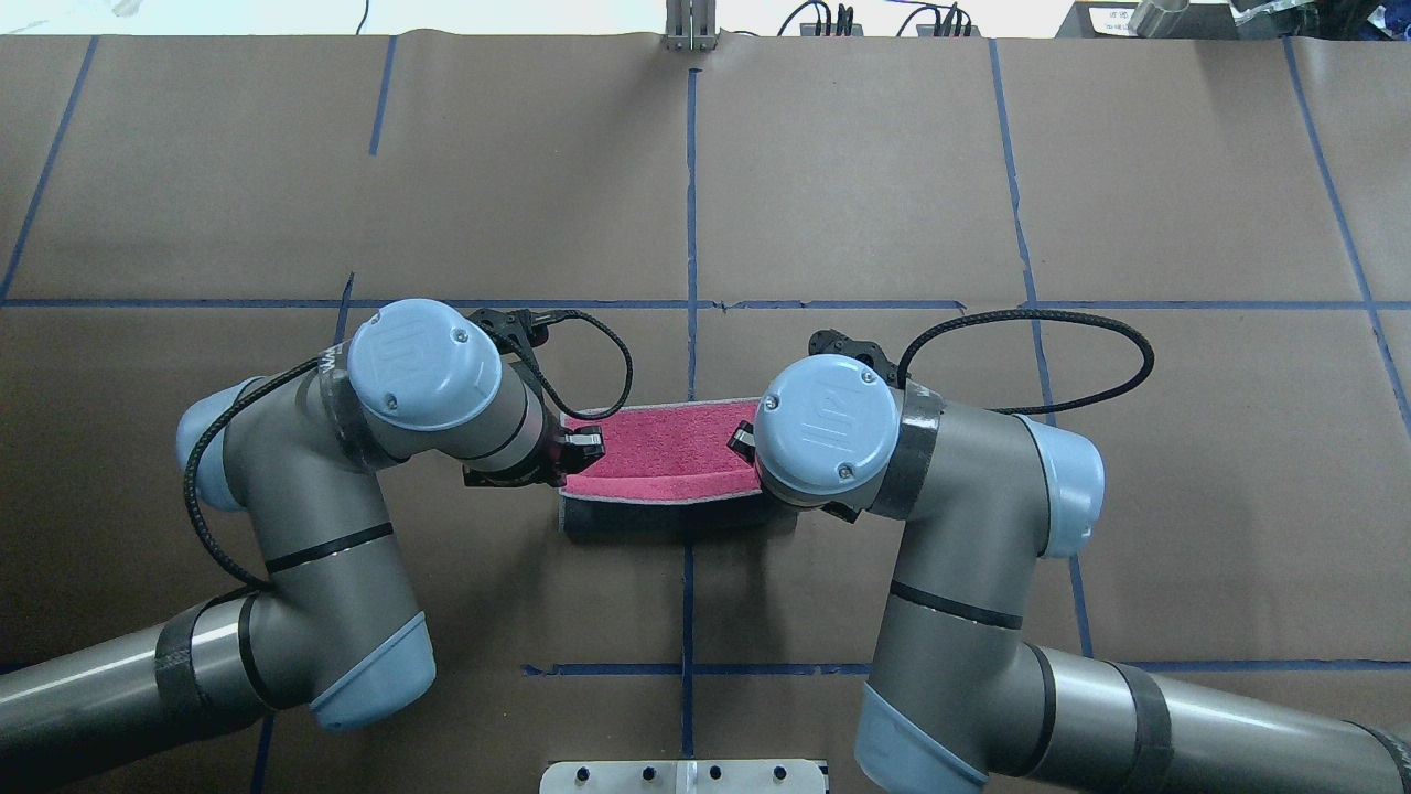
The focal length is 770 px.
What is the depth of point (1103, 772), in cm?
41.8
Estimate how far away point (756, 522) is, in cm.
80.4
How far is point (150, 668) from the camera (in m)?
0.443
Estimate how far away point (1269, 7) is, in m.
1.162
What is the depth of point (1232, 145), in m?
0.981
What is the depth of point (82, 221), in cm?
93.0
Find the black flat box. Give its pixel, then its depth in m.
(1084, 20), 1.109 m
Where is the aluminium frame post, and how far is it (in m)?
(690, 24), 0.989 m
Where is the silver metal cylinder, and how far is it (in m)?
(1152, 19), 1.079 m
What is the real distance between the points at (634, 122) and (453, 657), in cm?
66.6
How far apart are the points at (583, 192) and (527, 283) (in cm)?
14.0
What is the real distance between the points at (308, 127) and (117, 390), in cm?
38.7
